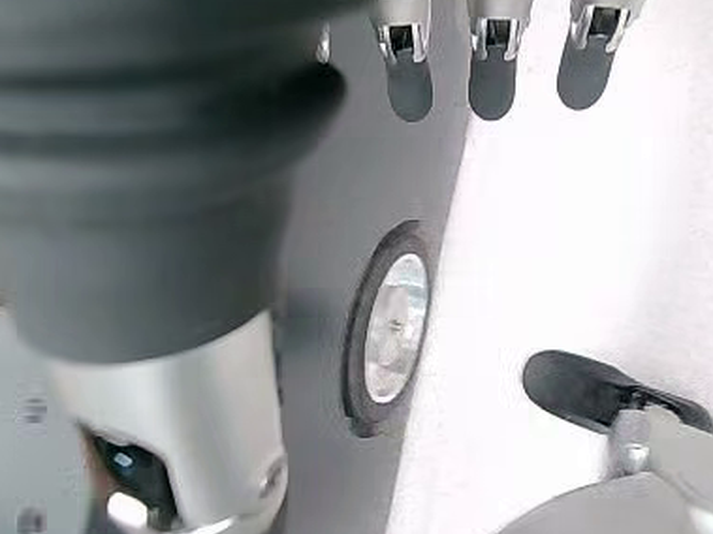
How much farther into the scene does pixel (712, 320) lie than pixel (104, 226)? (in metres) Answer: 0.651m
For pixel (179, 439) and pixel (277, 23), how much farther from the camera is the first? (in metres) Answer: 0.078m
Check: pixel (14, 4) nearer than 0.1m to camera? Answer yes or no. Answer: Yes
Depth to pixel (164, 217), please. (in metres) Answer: 0.076m
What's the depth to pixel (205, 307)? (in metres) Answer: 0.113m
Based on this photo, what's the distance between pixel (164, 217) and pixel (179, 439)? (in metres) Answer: 0.083m
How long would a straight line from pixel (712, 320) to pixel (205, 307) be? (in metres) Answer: 0.782m
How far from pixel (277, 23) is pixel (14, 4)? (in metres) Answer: 0.024m
